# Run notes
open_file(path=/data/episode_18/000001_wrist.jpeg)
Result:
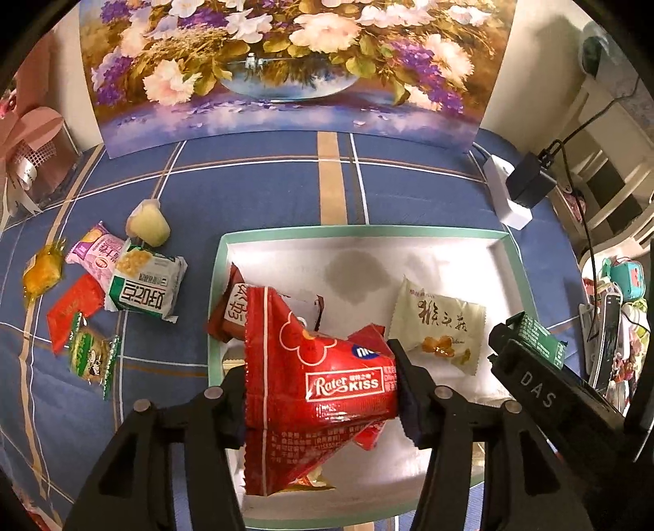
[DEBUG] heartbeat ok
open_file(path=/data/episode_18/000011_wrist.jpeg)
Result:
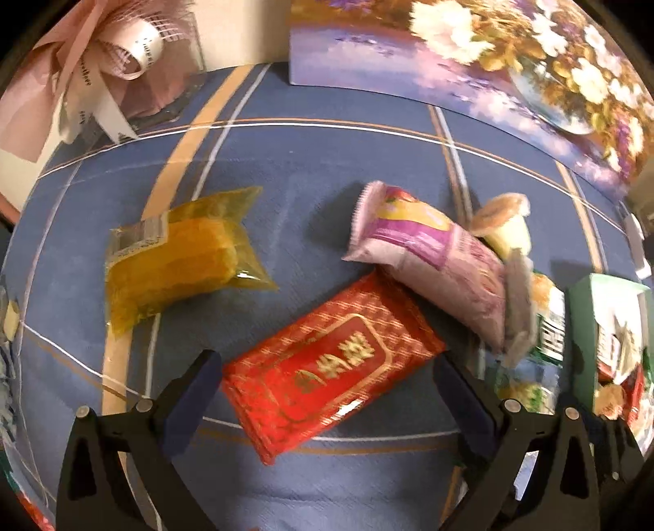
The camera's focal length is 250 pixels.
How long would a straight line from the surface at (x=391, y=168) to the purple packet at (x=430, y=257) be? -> Around 3.8 inches.
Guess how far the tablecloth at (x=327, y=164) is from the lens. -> About 6.6 inches.
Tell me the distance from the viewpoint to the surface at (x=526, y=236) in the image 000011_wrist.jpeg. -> Roughly 5.0 inches.
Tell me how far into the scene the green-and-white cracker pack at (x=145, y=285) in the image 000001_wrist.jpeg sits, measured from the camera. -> The depth is 6.6 inches.
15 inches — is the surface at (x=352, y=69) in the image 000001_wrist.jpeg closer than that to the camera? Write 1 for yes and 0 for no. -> 1
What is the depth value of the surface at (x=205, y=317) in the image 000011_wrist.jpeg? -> Maybe 5.1 inches.
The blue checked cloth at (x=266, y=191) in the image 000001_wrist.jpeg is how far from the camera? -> It's 9.8 inches away.
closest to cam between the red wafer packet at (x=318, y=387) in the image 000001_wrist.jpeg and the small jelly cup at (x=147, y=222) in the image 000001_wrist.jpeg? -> It's the red wafer packet.
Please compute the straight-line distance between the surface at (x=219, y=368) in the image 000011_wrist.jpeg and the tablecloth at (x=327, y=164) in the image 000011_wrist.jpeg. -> About 5.8 inches apart.
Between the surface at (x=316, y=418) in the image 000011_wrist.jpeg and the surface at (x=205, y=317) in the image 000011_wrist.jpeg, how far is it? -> I'd say 3.2 inches.
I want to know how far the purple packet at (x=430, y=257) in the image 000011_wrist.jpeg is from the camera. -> It's 4.1 inches away.
